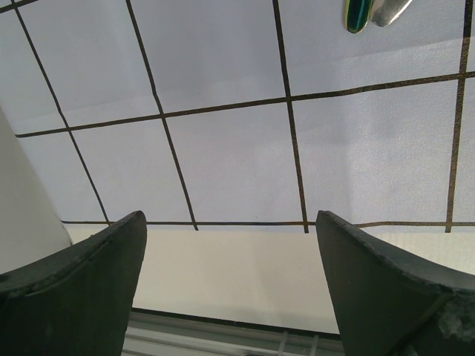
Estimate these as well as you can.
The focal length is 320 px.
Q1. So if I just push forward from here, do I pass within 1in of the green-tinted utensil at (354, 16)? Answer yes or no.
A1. No

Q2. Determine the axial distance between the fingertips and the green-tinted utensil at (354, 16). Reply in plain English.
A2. Projected onto the approach axis, the distance from the fingertips to the green-tinted utensil at (354, 16) comes to 72mm.

